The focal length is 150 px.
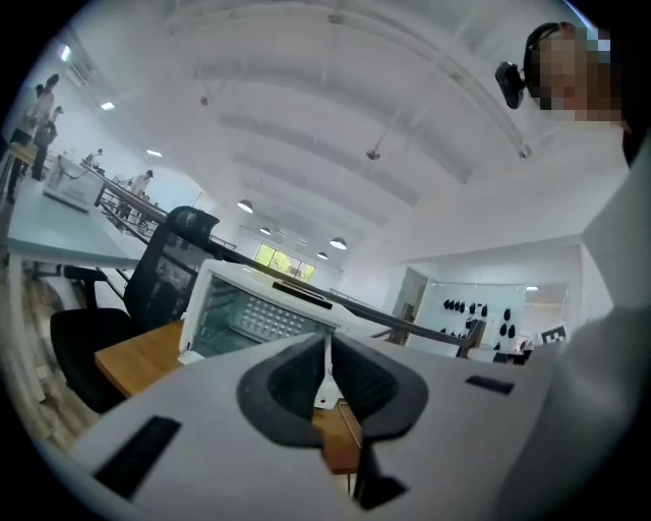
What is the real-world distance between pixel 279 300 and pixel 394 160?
10.338ft

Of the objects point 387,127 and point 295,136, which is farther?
point 295,136

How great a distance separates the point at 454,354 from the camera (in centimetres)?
242.4

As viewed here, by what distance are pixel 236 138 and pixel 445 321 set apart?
7.000 metres

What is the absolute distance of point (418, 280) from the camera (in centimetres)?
383.8

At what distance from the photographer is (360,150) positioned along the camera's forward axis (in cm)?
251.7

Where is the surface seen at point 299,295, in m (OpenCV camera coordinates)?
(-0.057, 0.086, 0.341)

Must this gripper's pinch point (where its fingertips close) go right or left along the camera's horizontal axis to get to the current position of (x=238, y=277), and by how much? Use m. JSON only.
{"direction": "left", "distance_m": 0.185}

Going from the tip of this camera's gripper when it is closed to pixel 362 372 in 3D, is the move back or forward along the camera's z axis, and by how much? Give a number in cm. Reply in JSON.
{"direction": "back", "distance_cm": 3.8}

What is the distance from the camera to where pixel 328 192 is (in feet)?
13.196

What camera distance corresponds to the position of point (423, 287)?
12.658 ft

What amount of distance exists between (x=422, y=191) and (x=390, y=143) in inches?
50.00

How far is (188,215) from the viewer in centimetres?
61.2

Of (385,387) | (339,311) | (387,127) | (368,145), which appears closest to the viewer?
(385,387)

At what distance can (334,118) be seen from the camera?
205.2 cm

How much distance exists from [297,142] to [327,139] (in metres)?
0.737

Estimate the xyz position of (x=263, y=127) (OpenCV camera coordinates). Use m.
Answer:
(-1.335, -2.876, 2.626)

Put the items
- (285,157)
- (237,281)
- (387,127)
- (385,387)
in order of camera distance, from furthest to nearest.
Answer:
(285,157) → (387,127) → (237,281) → (385,387)

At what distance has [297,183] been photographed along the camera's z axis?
13.204 ft

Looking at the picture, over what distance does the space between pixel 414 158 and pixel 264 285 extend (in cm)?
307.9

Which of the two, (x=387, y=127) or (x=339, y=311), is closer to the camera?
(x=339, y=311)

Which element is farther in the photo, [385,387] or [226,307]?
[226,307]

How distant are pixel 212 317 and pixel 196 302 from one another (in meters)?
0.091

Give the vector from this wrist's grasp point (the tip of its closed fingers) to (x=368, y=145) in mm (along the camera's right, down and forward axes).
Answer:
(788, -2098, 2224)

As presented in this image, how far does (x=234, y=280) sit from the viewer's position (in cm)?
28.7

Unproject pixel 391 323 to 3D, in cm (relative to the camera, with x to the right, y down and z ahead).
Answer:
(44.9, 44.0, 93.9)

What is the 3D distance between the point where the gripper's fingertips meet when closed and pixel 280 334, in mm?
486
